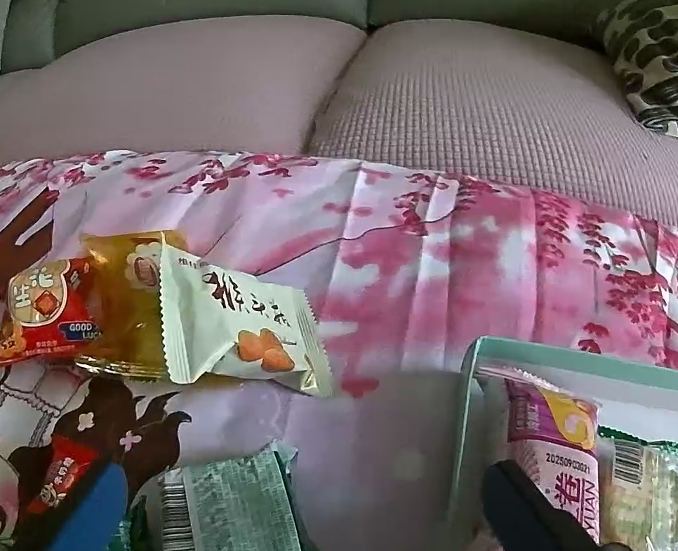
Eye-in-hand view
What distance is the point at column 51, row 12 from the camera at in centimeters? Close to 78.3 cm.
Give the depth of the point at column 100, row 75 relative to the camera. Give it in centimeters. It's roughly 54.7 cm from the lens.
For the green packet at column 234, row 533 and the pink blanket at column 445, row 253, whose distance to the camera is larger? The pink blanket is the more distant one.
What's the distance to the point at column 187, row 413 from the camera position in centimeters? It's 18.2 cm away.
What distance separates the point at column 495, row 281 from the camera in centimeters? Estimated at 23.0 cm.
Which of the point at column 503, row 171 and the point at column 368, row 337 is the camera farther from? The more distant is the point at column 503, row 171.
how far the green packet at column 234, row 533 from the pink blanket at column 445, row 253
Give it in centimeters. approx 18.6 cm
